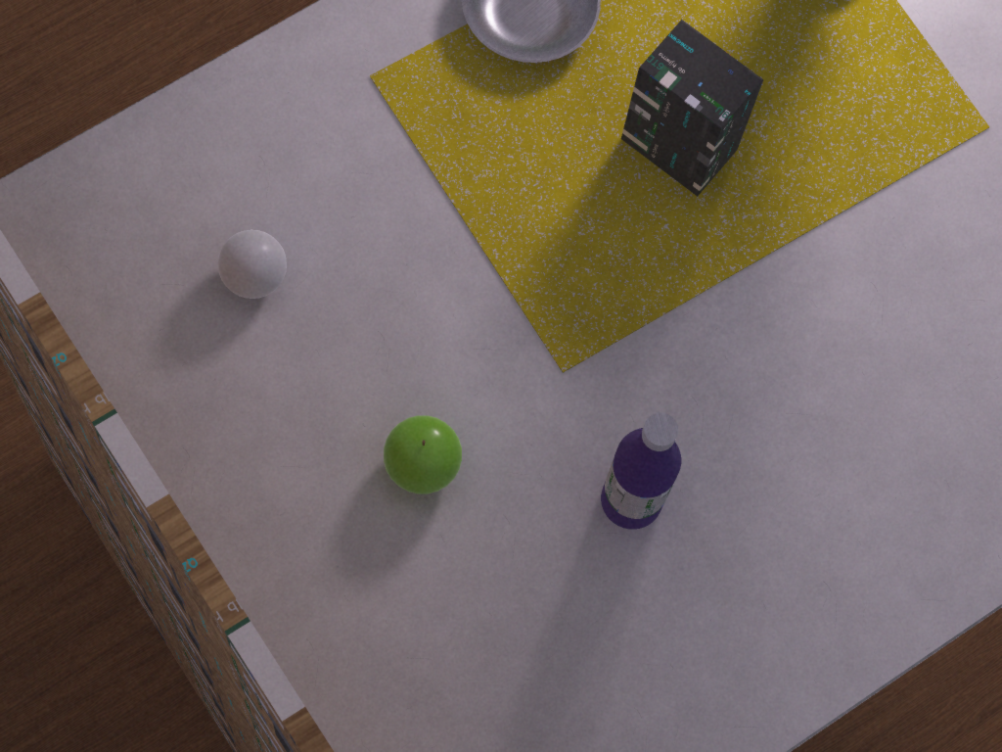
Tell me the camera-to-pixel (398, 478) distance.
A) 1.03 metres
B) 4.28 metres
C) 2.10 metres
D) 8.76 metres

C)

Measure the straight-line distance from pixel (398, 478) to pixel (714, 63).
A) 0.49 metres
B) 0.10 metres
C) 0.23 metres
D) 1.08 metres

A)

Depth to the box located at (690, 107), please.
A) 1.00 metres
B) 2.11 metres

B)

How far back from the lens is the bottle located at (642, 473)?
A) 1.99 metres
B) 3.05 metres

A)

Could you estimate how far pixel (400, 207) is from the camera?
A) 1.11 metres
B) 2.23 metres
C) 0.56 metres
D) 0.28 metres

B)

